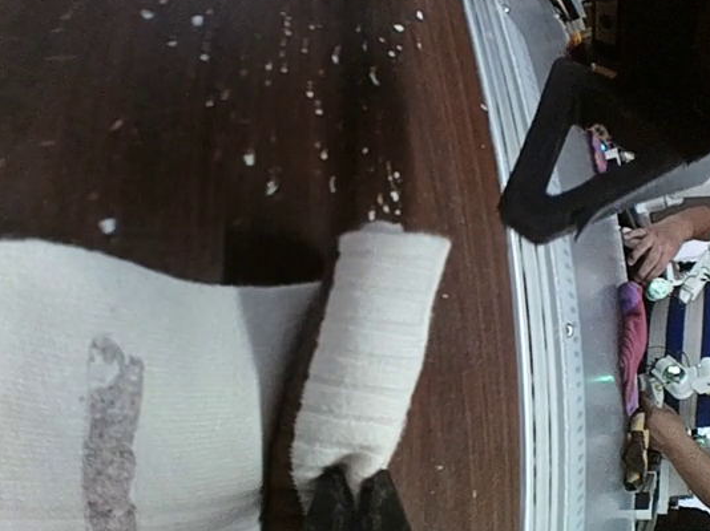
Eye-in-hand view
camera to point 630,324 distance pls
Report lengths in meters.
0.477 meters
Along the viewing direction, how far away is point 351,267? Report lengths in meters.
0.093 meters
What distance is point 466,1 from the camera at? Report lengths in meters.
0.274 meters
